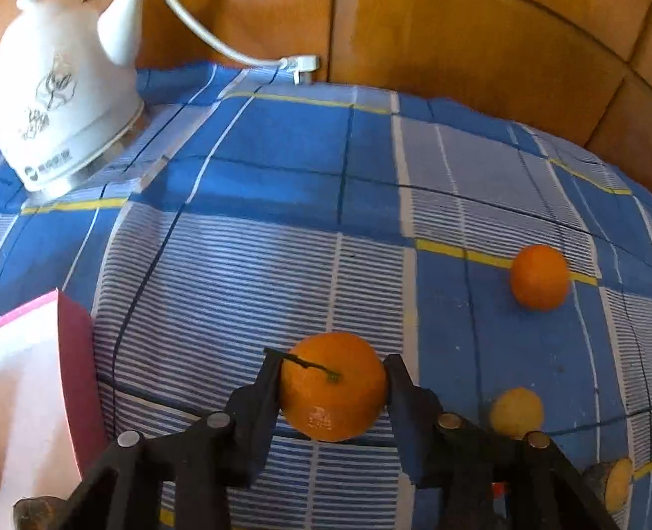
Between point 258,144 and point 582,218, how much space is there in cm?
28.9

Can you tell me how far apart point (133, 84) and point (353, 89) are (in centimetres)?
21.7

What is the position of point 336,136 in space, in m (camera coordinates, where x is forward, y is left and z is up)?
(0.225, -0.008, 0.100)

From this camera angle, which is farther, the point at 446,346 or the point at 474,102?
the point at 474,102

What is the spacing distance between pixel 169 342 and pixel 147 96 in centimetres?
31.1

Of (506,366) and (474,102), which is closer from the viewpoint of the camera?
(506,366)

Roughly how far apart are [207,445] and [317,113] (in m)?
0.26

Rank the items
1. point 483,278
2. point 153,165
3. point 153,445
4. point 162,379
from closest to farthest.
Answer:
point 153,445 < point 162,379 < point 483,278 < point 153,165

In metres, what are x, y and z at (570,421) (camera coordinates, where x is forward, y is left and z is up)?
(0.115, -0.139, -0.087)

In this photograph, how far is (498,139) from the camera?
258 mm

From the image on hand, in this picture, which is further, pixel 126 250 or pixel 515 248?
pixel 515 248

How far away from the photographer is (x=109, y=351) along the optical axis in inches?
4.36

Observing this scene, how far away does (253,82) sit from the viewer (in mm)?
282

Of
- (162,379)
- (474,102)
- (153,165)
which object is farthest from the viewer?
(474,102)

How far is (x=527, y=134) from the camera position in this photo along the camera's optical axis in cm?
27.5

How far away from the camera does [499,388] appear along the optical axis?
0.422ft

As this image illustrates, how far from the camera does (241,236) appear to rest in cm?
16.1

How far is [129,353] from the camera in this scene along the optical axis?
11.1 centimetres

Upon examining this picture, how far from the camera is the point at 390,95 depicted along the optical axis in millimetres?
281

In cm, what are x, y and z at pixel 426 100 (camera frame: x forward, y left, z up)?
(28.3, -10.7, 17.7)

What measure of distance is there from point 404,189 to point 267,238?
9.7 centimetres

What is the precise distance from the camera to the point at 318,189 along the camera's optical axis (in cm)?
18.8

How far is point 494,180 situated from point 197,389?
0.819 ft
